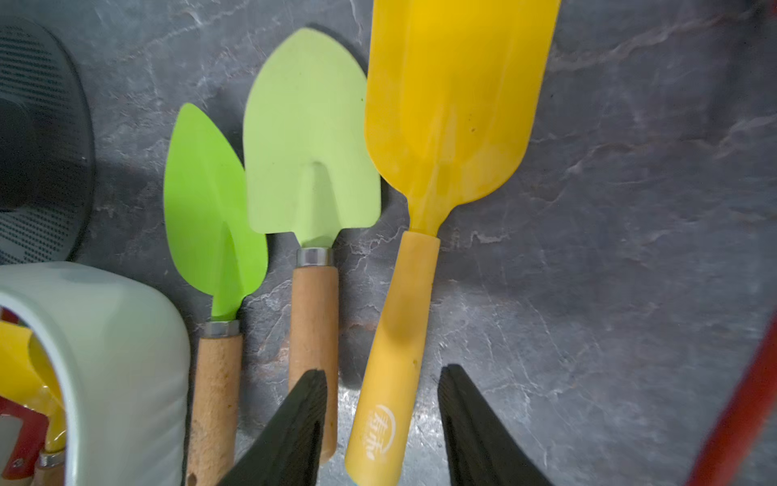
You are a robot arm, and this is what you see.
If a vertical line is drawn on the image halfway between the yellow shovel located at (457, 54) and the paler green trowel located at (311, 174), is the paler green trowel located at (311, 174) to its left or right?

left

Mirror the photo across its vertical centre line. From the paler green trowel located at (311, 174), which way is the yellow shovel located at (457, 54) now, right or left?

left

